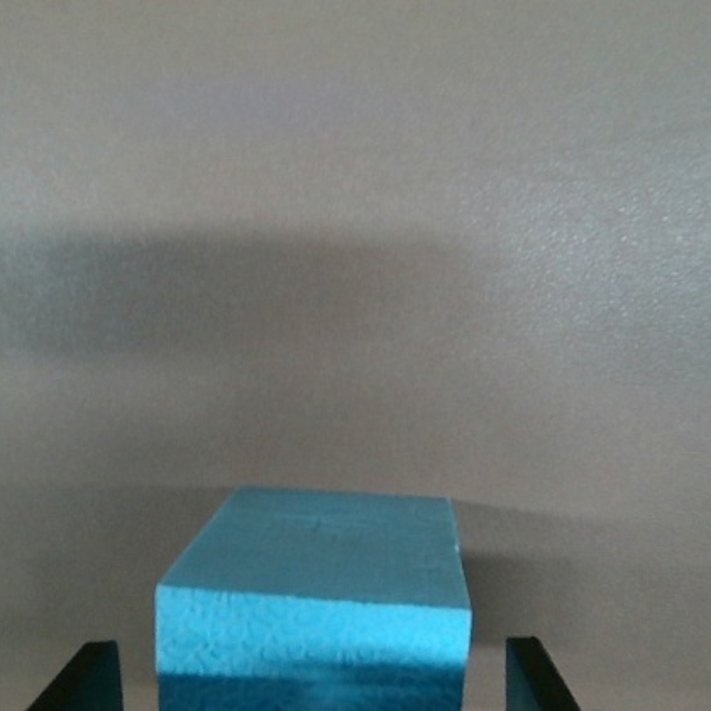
Distance, please: fingertips to the light blue block located at (315,669). 4.2 centimeters.
